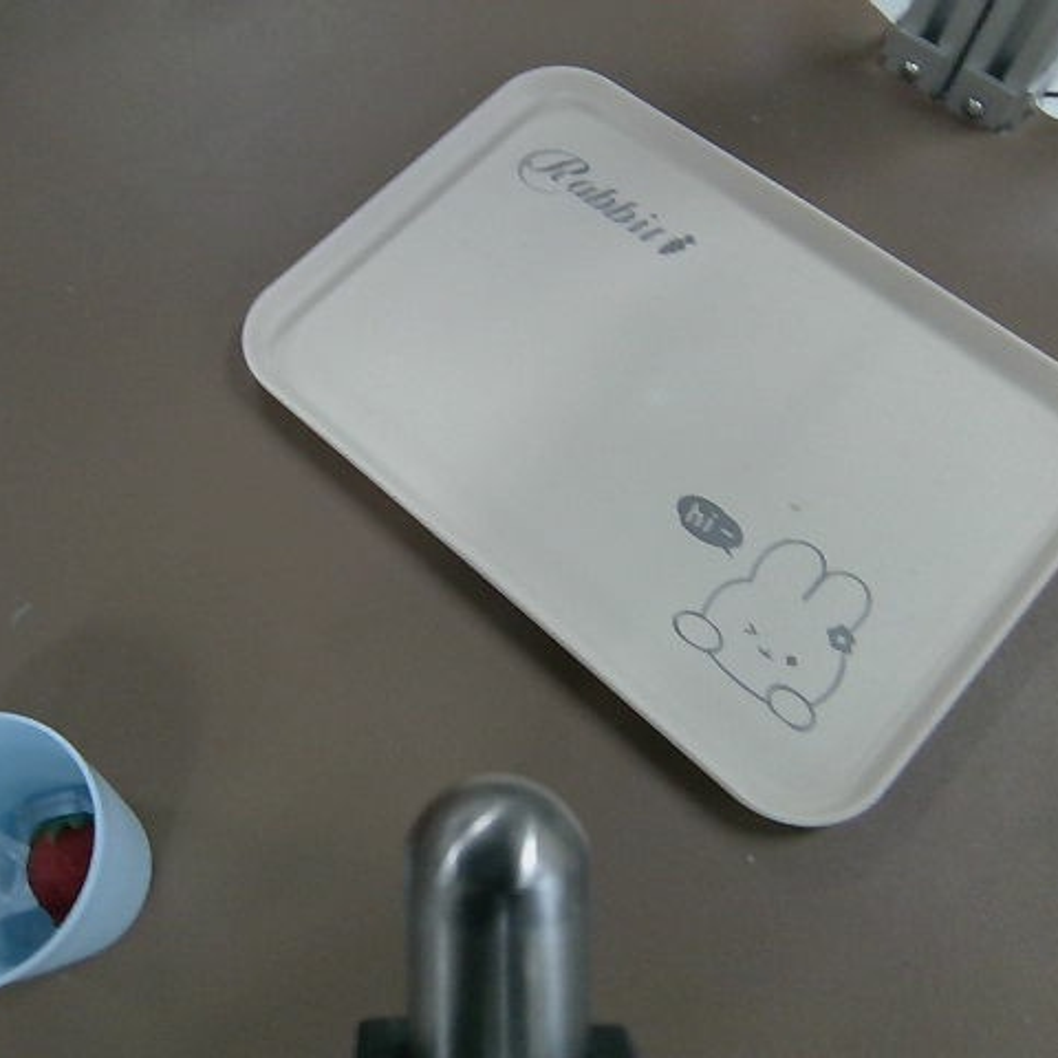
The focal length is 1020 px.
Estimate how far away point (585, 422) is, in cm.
42.0
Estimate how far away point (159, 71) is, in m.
0.517
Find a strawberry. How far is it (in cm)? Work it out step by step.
Position in the image: (62, 843)
Edge pixels: (49, 914), (67, 816)
Size in the image = sqrt((67 - 49)^2 + (914 - 816)^2) = 100 px
True size ≈ 3.0 cm
Depth = focal length * true size / size in the image = 1020 * 3.0 / 100 = 30.6 cm
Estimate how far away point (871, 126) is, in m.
0.473
